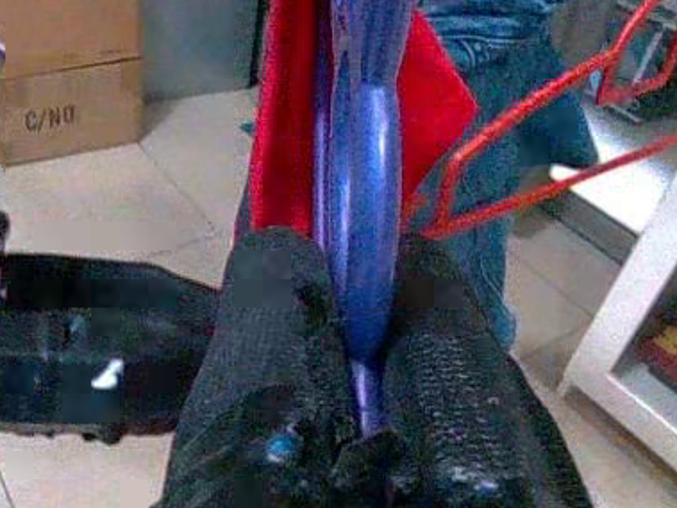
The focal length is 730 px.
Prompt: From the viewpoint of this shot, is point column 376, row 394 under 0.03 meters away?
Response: no

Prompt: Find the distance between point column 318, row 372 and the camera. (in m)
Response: Roughly 0.065 meters.

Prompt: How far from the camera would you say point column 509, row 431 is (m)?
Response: 0.063 meters, roughly.

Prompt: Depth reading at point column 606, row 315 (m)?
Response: 1.061 meters from the camera.

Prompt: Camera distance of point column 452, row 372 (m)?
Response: Approximately 0.067 meters.

